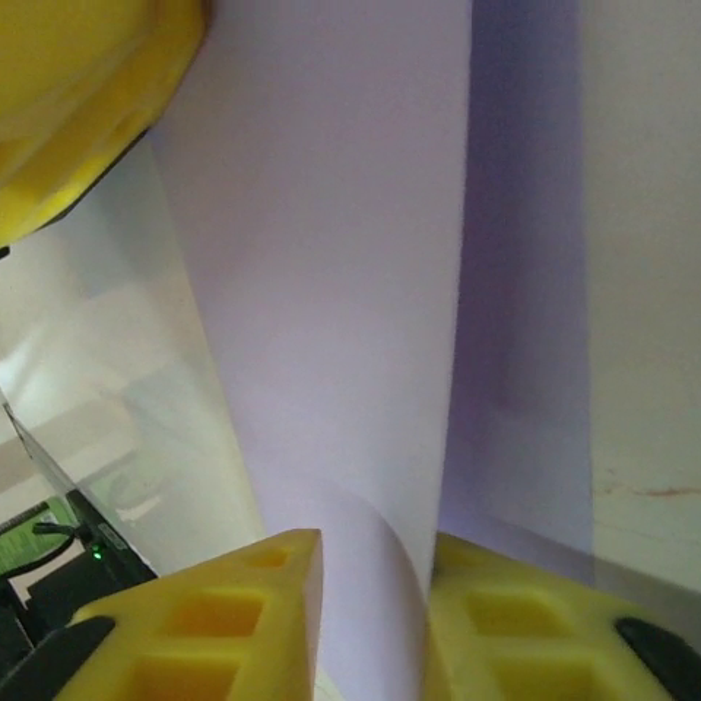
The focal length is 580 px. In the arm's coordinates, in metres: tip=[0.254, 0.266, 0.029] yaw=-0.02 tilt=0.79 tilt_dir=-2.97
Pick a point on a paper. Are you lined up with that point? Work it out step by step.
Paper: pixel (333, 263)
Where the gripper would land if lowered straight down: (408, 519)
Offset right in the image ≈ -0.022 m
Offset up in the image ≈ 0.041 m
Image right, in the arm's axes = (cos(yaw), sin(yaw)) = (cos(-0.02), sin(-0.02)) = (1.000, -0.020)
Image up, in the arm's axes = (-sin(yaw), cos(yaw)) = (0.020, 1.000)
Move = offset right × image right + offset up × image up = -0.022 × (1.000, -0.020) + 0.041 × (0.020, 1.000) = (-0.021, 0.041) m
Target = tip + move = (0.254, 0.266) + (-0.021, 0.041) = (0.233, 0.307) m
Distance to move = √((-0.021)² + 0.041²) = 0.046 m
Lined up (within 0.02 m)? 0.046 ≥ 0.02, so no
